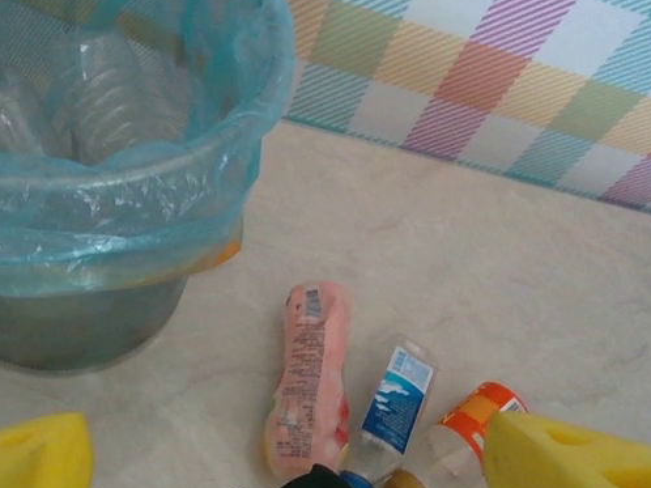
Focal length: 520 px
> Of the two upright gridlines in a rule-of-thirds overlay, which one, left or right, is more distant from the orange-labelled bottle near (x=468, y=433)?
Left.
> Starting at the pink bottle near (x=311, y=374) in the picture, which direction, left or right, leads horizontally to the orange-labelled bottle near (x=468, y=433)?
Right.
